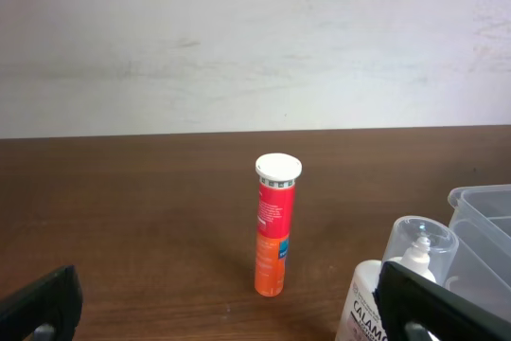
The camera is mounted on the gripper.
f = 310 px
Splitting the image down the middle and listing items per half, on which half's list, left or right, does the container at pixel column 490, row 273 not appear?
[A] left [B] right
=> A
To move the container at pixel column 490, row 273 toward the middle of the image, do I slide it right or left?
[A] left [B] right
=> A
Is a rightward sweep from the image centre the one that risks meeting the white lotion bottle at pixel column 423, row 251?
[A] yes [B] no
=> A
